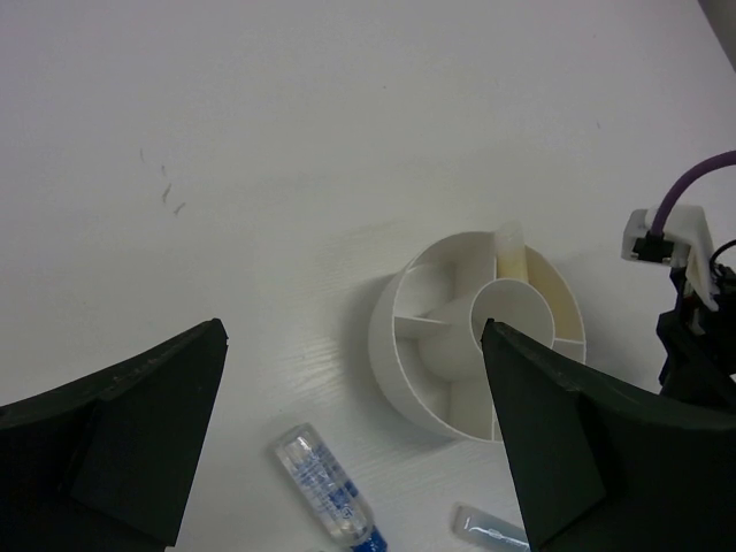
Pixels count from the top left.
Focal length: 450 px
Looking at the spot at pixel column 459, row 122 and the spot at pixel column 204, row 339, the one further back is the spot at pixel column 459, row 122.
Of the spot at pixel column 222, row 286 and the spot at pixel column 612, row 227, the more remote from the camera is the spot at pixel column 612, row 227.
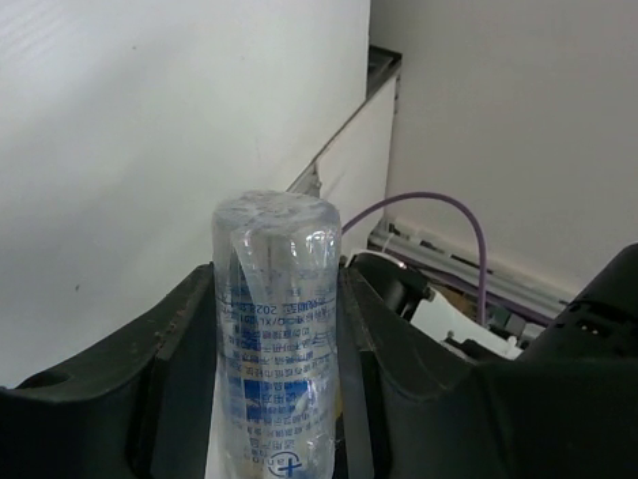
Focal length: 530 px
Looking at the spot at pixel column 19, row 61 and the spot at pixel column 261, row 407, the one further back is the spot at pixel column 19, row 61.
Of the spot at pixel column 593, row 129 and the spot at pixel column 33, row 95, the more remote from the camera is the spot at pixel column 593, row 129.
